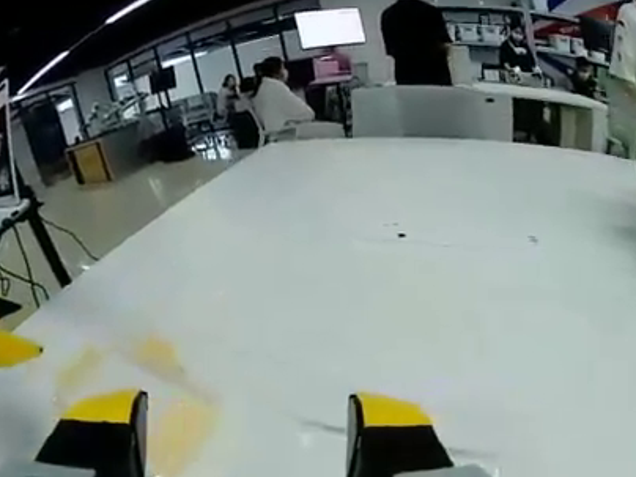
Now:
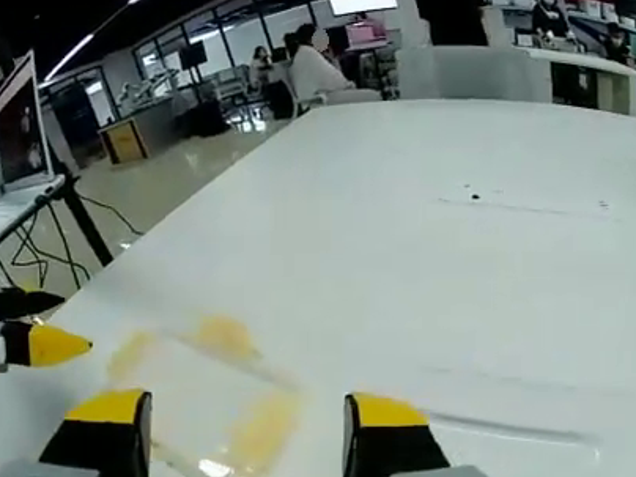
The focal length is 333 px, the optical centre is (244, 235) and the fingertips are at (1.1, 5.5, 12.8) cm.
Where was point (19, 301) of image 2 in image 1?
out of view
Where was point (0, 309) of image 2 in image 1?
out of view
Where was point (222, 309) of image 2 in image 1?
[164, 330]
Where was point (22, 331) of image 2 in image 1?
out of view
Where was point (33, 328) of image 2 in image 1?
out of view
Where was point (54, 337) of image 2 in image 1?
[7, 341]
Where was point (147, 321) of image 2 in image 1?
[96, 338]
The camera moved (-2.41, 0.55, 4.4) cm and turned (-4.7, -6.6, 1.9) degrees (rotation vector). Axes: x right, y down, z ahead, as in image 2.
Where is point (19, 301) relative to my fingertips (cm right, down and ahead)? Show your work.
Same point in image 1: out of view, so can't triangulate
Depth by eye ≈ 21.0 cm
Right of the camera ≈ -17.3 cm
Down from the camera ≈ 5.1 cm
Offset = (right, down, depth) - fingertips = (-17.3, 5.1, 21.0) - (1.1, 5.5, 12.8) = (-18.4, -0.4, 8.2) cm
Between the fingers? no
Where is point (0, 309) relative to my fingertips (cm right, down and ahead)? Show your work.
Same point in image 1: out of view, so can't triangulate
Depth by eye ≈ 20.0 cm
Right of the camera ≈ -18.6 cm
Down from the camera ≈ 5.7 cm
Offset = (right, down, depth) - fingertips = (-18.6, 5.7, 20.0) - (1.1, 5.5, 12.8) = (-19.7, 0.2, 7.2) cm
Between the fingers? no
